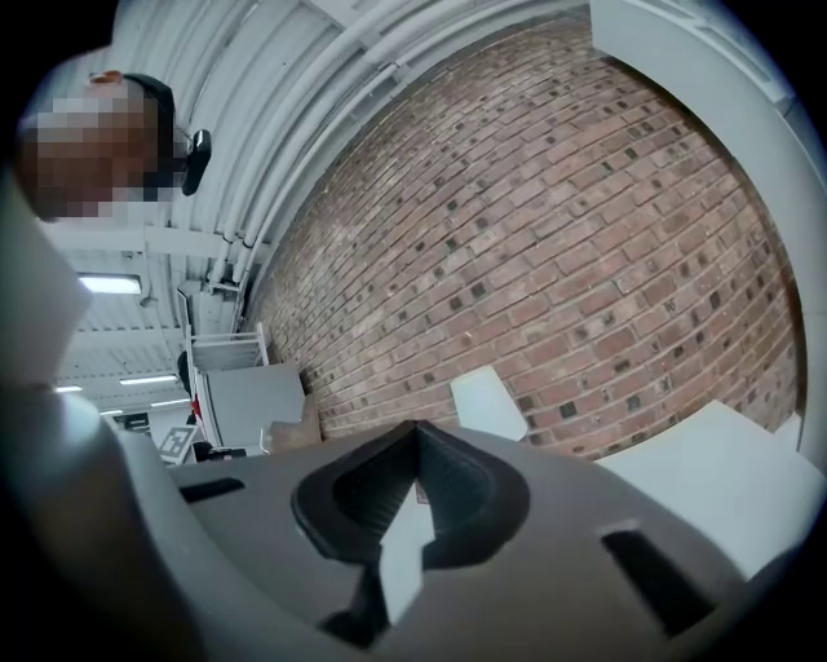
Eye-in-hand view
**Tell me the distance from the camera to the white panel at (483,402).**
15.9 inches

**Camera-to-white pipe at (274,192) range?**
36.9 inches

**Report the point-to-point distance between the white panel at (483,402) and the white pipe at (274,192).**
61.5 inches

